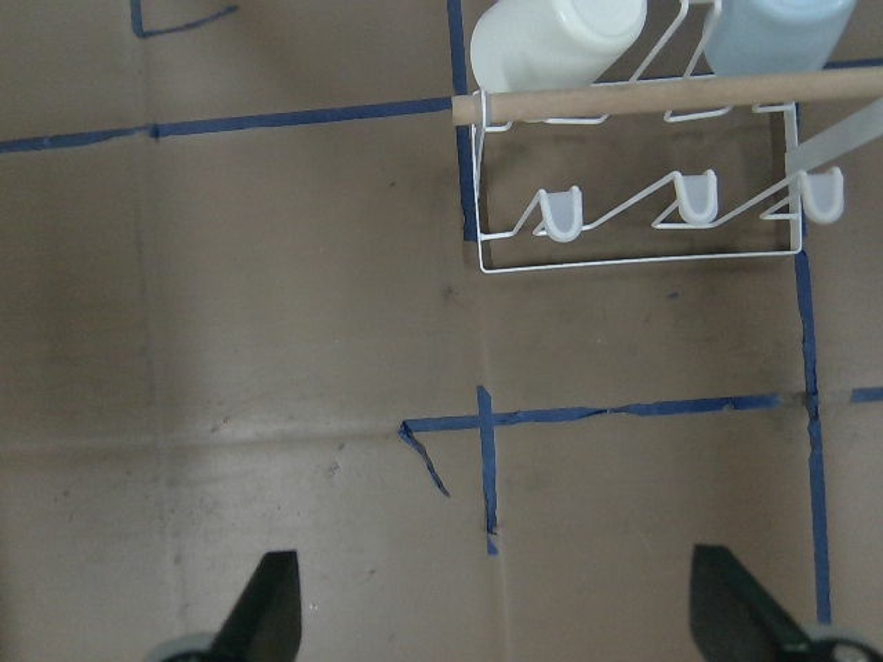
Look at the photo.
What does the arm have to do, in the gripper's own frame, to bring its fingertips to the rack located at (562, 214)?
4.5 centimeters right; 9.7 centimeters up; 16.7 centimeters forward.
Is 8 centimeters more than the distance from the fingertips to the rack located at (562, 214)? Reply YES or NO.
NO.
